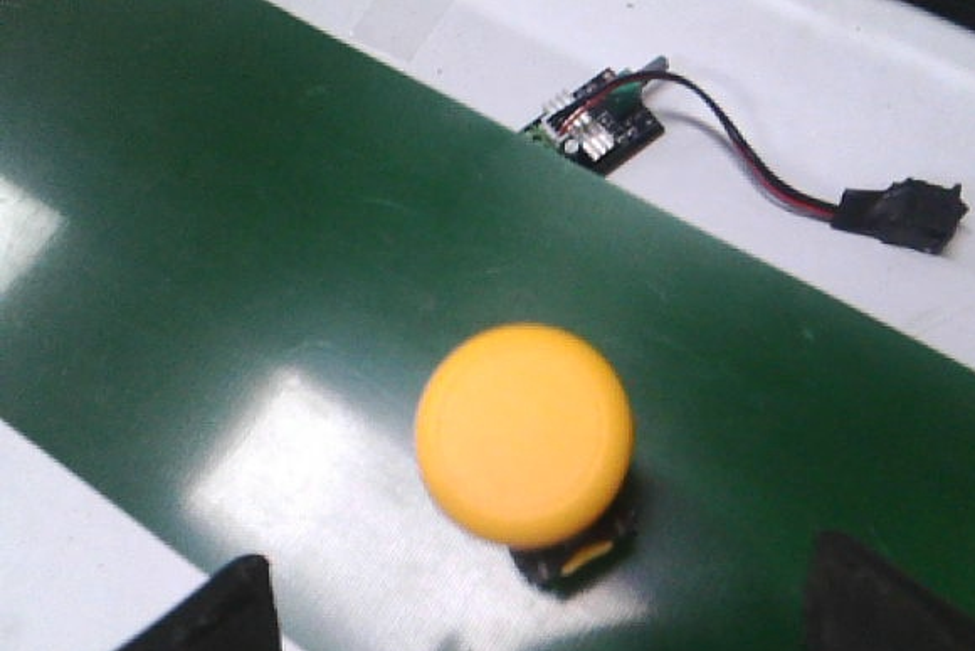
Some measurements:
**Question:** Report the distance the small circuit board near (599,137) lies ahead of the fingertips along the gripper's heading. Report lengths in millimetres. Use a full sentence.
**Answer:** In the gripper's forward direction, the gap from the tips to the small circuit board near (599,137) measures 222 mm.

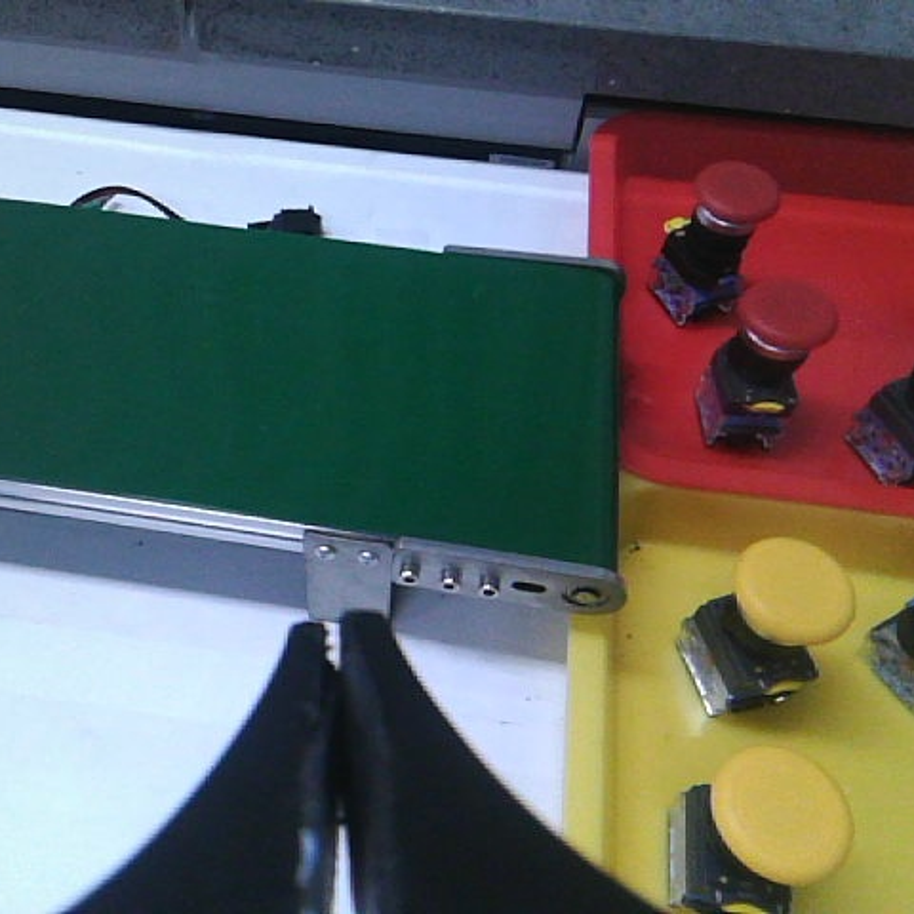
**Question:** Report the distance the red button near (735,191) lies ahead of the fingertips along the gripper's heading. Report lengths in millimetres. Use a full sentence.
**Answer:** In the gripper's forward direction, the gap from the tips to the red button near (735,191) measures 335 mm.

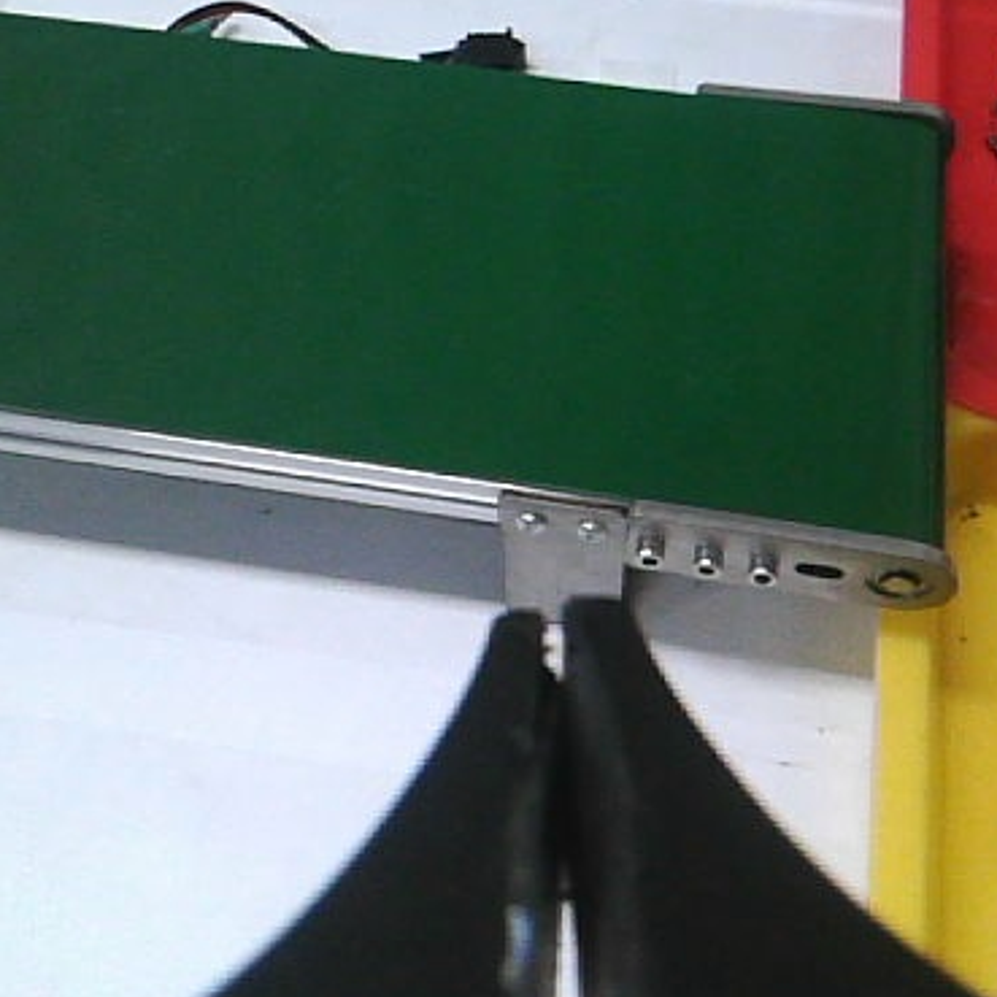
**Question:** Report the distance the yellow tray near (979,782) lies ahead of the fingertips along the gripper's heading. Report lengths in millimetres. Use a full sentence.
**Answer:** In the gripper's forward direction, the gap from the tips to the yellow tray near (979,782) measures 194 mm.

